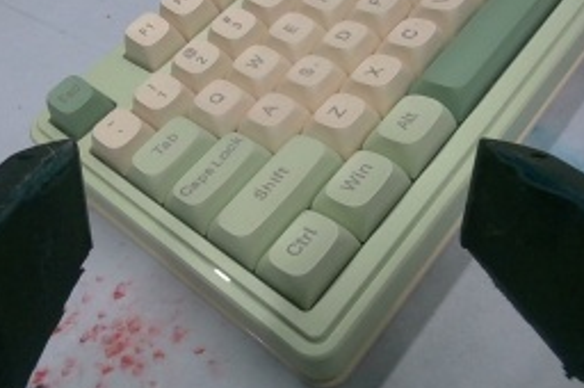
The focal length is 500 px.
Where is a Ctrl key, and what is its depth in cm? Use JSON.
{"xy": [306, 259], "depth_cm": 12.2}
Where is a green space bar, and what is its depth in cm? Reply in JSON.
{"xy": [464, 69], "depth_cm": 14.3}
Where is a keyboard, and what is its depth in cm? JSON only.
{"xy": [281, 115], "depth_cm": 15.0}
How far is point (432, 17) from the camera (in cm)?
15.9
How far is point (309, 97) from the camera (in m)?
0.15
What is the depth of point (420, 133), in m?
0.13
